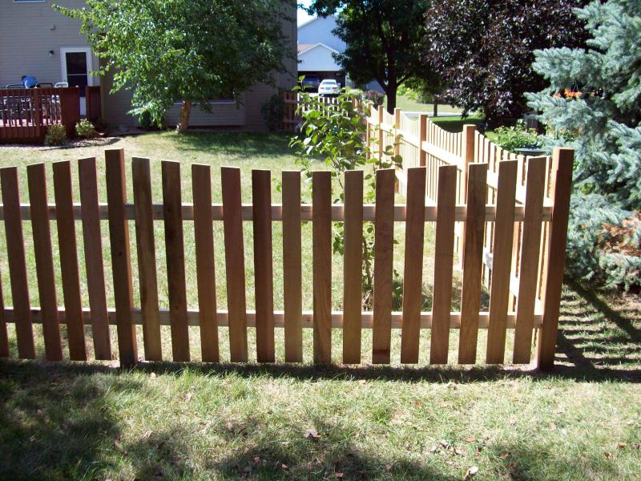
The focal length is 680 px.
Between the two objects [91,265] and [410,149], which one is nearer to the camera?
[91,265]

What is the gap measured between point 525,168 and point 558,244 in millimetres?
1075

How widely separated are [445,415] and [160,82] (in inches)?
548

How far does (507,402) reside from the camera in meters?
3.93

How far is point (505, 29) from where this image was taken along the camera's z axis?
14469 mm

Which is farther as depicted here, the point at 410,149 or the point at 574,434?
the point at 410,149

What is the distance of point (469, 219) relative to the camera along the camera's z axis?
4.16m

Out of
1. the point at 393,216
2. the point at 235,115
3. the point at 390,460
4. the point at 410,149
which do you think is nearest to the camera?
the point at 390,460

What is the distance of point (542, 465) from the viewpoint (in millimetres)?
3279

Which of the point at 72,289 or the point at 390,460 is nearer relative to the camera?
the point at 390,460

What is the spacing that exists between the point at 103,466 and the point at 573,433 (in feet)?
7.89

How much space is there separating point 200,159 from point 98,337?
9760 millimetres

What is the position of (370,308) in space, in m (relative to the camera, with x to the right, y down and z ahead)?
(0.43, 0.59, 5.87)

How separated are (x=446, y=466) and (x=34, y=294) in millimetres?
4113

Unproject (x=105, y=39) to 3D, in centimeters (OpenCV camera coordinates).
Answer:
(-526, -491, 1656)

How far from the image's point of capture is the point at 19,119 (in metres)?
16.1

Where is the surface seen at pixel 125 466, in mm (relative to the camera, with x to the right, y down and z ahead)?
(-937, 1087, 3252)

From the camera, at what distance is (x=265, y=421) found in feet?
12.1

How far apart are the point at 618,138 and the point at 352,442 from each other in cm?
394

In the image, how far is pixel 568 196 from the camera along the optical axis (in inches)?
163

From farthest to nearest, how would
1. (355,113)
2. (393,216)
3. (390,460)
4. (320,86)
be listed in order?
(320,86) > (355,113) > (393,216) > (390,460)

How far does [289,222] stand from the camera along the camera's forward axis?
4184 mm

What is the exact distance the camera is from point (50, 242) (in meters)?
4.36
